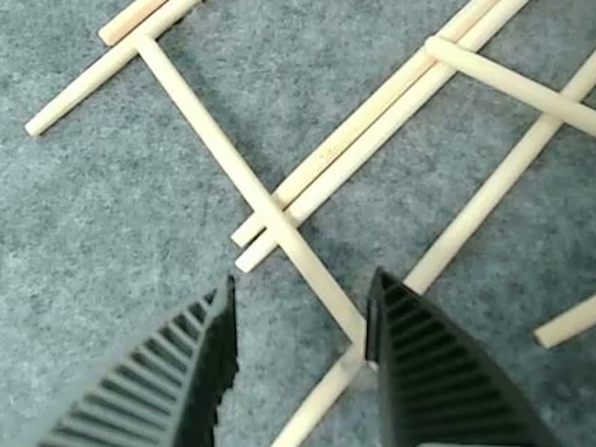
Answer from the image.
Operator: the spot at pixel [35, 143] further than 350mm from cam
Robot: No.
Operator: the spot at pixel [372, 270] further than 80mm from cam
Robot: Yes.
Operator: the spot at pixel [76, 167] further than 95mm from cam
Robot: Yes.
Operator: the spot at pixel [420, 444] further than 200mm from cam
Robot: No.
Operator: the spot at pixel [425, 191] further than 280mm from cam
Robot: No.
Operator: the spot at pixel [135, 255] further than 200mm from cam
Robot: No.
